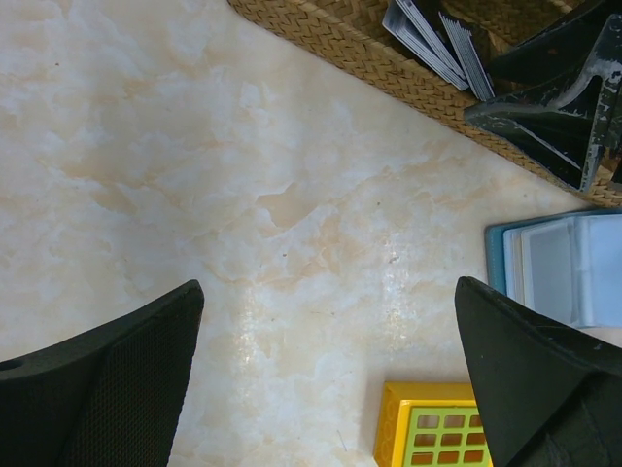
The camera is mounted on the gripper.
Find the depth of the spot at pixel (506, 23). The spot at pixel (506, 23) sits about 31.1 cm away.
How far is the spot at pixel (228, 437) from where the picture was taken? Depth: 30.9 cm.
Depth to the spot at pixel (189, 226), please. Approximately 28.9 cm.
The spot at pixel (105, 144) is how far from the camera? 27.4 cm or so.
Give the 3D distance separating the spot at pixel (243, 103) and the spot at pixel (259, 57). About 3.3 cm apart.
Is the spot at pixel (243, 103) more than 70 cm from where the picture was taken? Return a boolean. False
